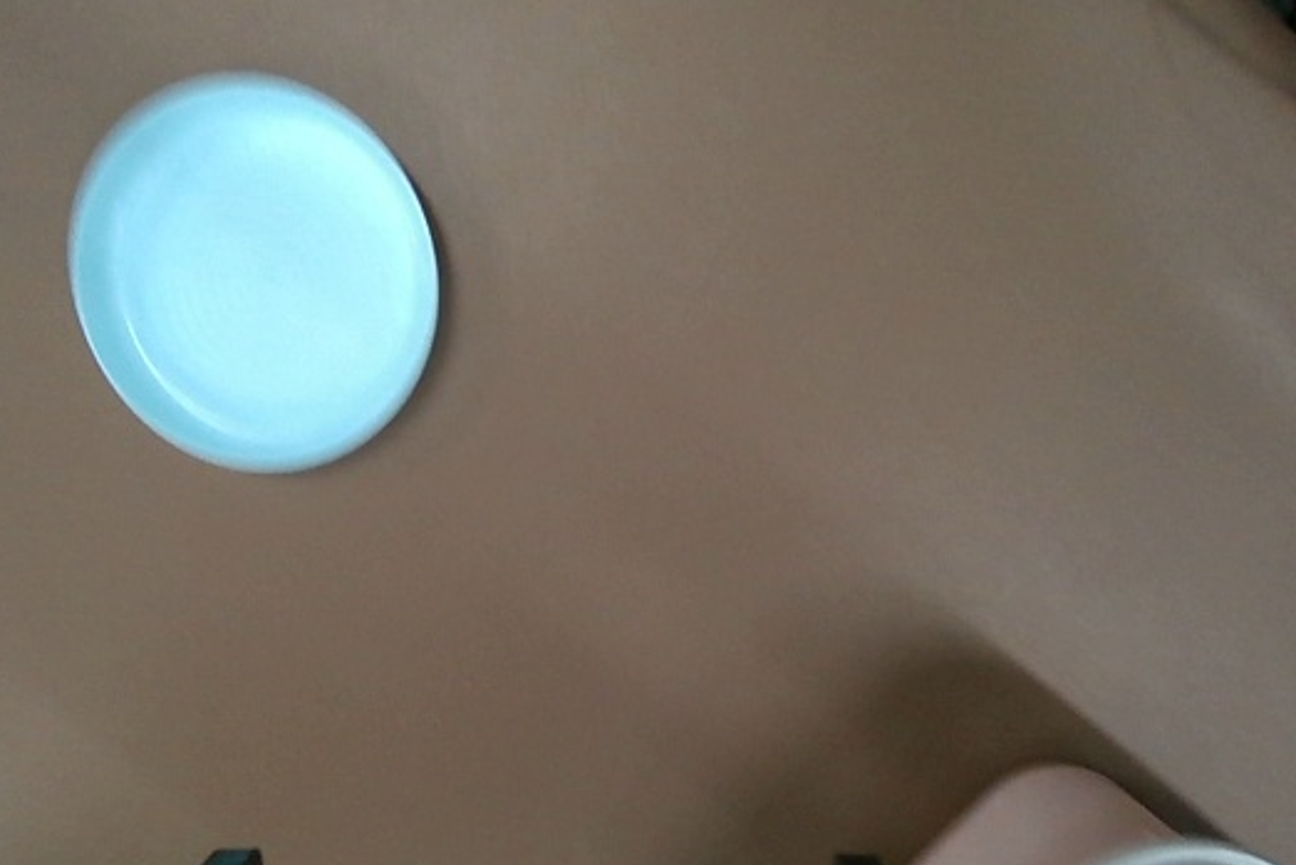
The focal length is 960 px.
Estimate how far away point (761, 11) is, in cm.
45.3
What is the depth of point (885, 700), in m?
0.522
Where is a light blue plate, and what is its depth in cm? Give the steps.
Pixel: (256, 273)
Edge pixels: (253, 75), (253, 469)
Size in the image = 469 - 75 = 394 px
Actual size ≈ 19.1 cm
Depth = focal length · actual size / size in the image = 960 · 19.1 / 394 = 46.5 cm
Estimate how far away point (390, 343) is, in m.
0.488
